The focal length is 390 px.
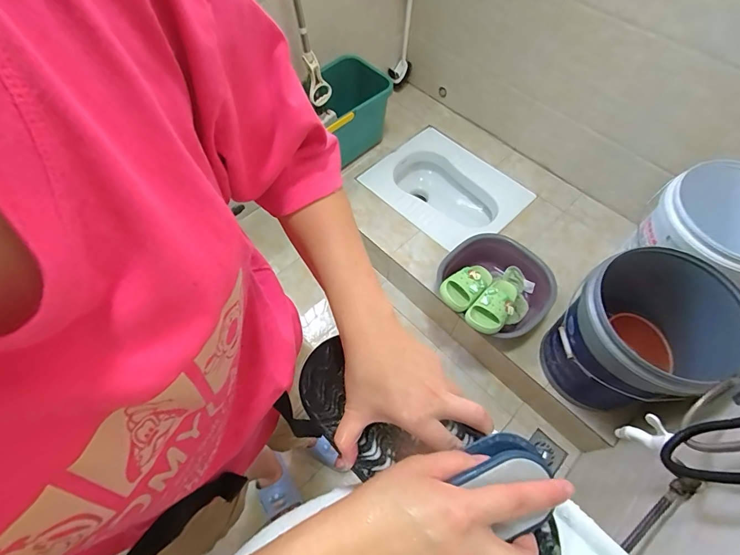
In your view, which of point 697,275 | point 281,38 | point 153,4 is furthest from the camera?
point 697,275

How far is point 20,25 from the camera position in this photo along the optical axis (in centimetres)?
13.0

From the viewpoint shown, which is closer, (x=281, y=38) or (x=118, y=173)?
(x=118, y=173)

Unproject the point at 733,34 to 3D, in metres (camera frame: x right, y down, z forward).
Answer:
(0.807, -0.539, 0.856)

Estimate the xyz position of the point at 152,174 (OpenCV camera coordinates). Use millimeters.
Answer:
(-98, -47, 175)

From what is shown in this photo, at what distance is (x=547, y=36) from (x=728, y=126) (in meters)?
0.535

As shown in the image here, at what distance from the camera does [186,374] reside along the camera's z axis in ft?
0.698

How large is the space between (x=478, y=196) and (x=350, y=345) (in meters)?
1.280

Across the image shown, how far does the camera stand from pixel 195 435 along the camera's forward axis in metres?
0.280

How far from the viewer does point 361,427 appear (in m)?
0.312

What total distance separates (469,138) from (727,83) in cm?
82.4

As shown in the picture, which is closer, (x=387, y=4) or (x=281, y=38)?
(x=281, y=38)

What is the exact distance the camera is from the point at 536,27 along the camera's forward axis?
1153mm

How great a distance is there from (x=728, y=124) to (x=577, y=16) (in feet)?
1.554

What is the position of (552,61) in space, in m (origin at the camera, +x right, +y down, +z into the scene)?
(0.555, -0.657, 1.171)

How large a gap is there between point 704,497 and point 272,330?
2.276 ft

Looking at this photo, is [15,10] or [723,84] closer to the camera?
[15,10]

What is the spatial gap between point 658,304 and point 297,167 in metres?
0.943

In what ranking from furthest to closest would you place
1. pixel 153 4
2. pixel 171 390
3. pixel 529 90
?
pixel 529 90, pixel 171 390, pixel 153 4

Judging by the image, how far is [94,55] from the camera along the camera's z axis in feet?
0.486

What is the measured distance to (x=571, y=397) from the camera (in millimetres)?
1022

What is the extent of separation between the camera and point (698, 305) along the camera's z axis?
82.9 cm

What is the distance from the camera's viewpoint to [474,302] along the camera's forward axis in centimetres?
103.6
